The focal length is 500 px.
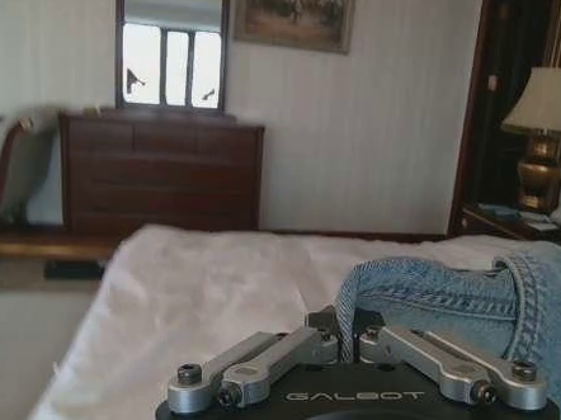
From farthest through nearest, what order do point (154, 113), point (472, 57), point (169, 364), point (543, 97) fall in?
1. point (472, 57)
2. point (154, 113)
3. point (543, 97)
4. point (169, 364)

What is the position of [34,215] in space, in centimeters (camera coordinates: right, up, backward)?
(-164.5, -3.4, -345.7)

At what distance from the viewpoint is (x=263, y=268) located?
4.424 feet

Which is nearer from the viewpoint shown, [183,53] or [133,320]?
[133,320]

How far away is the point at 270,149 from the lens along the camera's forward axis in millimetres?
3644

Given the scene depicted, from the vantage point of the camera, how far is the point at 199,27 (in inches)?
131.88

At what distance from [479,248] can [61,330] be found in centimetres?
128.6

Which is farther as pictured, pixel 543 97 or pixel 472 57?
pixel 472 57

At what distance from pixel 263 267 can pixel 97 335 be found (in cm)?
51.1

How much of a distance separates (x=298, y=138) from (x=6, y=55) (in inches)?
77.42

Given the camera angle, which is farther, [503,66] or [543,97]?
[503,66]

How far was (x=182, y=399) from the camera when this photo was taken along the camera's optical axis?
0.13 meters

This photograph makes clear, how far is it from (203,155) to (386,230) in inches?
64.19

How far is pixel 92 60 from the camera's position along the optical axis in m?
3.33

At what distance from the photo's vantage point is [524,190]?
2.59 meters

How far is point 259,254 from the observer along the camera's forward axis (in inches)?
56.76

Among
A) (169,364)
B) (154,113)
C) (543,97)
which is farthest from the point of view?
(154,113)

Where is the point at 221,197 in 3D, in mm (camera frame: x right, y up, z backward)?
(-364, 79, -3152)

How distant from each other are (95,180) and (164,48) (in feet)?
3.30

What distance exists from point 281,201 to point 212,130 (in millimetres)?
903

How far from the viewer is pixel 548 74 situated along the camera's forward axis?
2.37m

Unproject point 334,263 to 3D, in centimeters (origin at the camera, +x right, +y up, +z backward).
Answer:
(15.8, -15.5, -145.1)

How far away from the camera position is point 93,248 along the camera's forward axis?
1.67m
